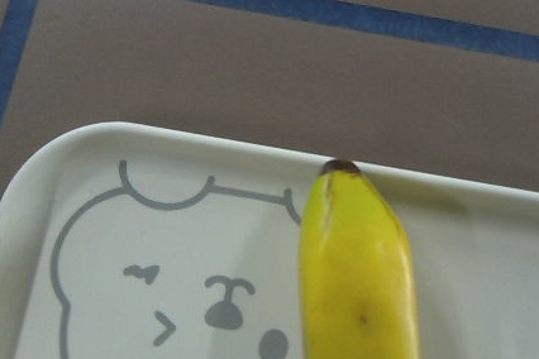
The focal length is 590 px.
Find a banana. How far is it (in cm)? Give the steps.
Location: (357, 283)
Endpoints: (301, 281), (412, 274)
Size in the image = √((412 - 301)² + (281 - 274)²) = 111 px
Actual size ≈ 3.0 cm
Depth = focal length × actual size / size in the image = 590 × 3.0 / 111 = 15.9 cm
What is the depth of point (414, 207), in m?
0.192
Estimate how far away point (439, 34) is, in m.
0.207
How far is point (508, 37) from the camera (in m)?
0.208
